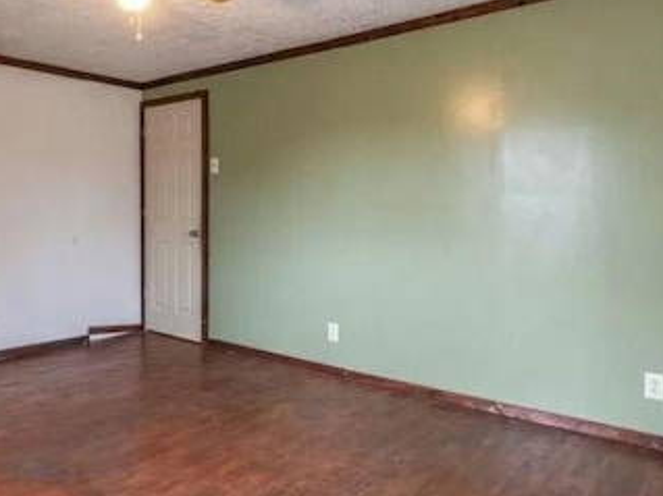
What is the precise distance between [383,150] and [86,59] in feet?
7.93

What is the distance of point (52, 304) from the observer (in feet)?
15.6

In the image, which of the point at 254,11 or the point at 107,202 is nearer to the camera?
the point at 254,11

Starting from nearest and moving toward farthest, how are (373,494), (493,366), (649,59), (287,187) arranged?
(373,494) < (649,59) < (493,366) < (287,187)

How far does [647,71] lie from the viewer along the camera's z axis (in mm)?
3085

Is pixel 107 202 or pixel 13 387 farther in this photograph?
pixel 107 202

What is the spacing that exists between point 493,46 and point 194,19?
5.82 feet

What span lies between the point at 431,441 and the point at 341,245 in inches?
57.3

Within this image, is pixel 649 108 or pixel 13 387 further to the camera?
pixel 13 387

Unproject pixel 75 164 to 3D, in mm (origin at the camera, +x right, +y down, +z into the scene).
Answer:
(-2178, -706, 4854)

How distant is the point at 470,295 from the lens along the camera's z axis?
3.69 metres

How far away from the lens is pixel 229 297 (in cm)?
487

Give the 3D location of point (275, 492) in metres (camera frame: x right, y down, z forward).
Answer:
(-0.25, 1.00, 2.57)

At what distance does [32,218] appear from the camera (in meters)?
4.56

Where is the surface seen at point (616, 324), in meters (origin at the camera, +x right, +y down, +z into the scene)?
(1.39, 0.37, 3.26)

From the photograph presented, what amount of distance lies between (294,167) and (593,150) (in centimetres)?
199

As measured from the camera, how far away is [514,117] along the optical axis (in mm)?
3478

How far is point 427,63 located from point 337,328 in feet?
6.09

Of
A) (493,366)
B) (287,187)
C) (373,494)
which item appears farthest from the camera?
(287,187)

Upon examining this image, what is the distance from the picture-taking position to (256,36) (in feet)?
13.0

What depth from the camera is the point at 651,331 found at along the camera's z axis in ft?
10.4

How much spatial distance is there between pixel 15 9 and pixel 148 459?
2611 mm

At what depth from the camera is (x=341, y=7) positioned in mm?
3441
